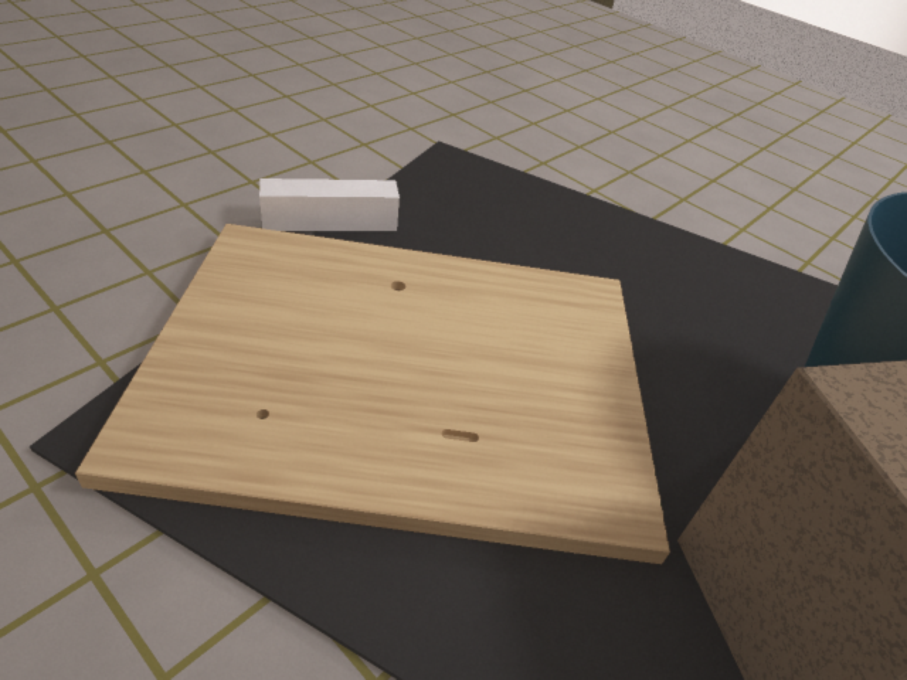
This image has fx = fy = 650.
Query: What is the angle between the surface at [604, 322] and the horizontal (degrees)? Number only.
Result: 0
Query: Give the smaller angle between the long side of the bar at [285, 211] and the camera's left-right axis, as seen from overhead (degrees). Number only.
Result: 11
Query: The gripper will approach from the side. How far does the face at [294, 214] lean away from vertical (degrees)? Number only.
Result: 0
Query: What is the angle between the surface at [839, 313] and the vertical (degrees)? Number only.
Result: 9
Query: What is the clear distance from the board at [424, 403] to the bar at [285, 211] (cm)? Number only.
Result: 1.0
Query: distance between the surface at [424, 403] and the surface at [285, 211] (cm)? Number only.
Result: 14.0
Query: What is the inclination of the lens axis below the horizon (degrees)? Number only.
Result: 43
